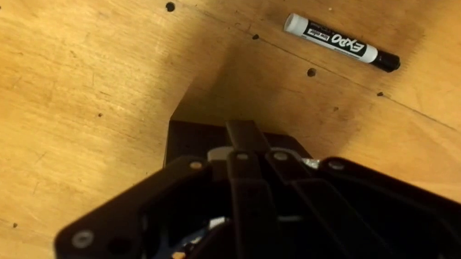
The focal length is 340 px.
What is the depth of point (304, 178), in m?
0.11
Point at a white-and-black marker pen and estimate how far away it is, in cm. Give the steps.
Pixel: (302, 27)
Endpoints: (286, 20), (399, 66)
Span in pixels = √((399 - 286)² + (66 - 20)²) = 122 px
Real span ≈ 12.2 cm
Distance = focal length · real span / span in pixels = 340 · 12.2 / 122 = 34.0 cm
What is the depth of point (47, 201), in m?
0.38
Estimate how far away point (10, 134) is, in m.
0.36
